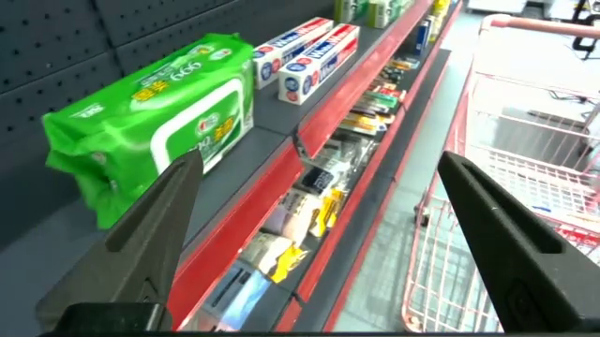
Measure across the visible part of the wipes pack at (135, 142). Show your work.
Actual span ≈ 19.3 cm
Edges: (71, 174), (254, 83)
Span in the image = √((254 − 71)² + (174 − 83)²) = 204 px
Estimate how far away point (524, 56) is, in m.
2.653
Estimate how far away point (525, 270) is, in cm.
8.0
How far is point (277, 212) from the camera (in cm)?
74.8
